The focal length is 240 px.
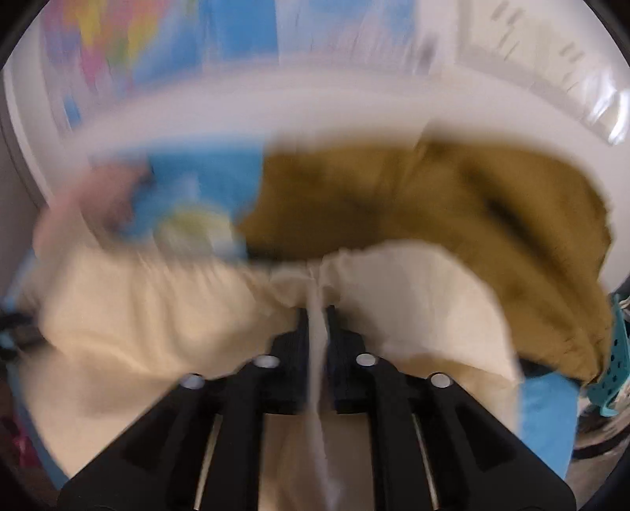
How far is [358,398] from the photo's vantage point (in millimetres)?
65

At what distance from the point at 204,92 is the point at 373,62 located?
0.20 meters

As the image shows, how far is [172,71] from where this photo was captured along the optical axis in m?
0.20

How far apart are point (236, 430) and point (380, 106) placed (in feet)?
0.81

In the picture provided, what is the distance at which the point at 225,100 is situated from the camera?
8.95 inches

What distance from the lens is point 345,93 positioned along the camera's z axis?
0.633 ft

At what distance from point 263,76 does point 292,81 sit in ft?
0.11

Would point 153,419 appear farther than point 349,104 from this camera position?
No

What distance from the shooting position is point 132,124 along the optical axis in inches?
10.90

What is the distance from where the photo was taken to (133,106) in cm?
24.6

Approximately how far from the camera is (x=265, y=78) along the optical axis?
7.76 inches

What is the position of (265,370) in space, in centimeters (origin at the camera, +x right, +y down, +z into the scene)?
(-1.6, 3.7, 6.9)

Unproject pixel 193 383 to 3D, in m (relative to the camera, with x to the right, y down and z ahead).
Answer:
(-0.039, 0.041, 0.062)

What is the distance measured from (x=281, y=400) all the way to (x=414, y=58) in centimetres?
24.3

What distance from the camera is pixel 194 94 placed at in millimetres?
226

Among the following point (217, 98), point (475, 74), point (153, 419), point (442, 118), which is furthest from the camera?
point (217, 98)

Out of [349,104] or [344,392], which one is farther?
[349,104]
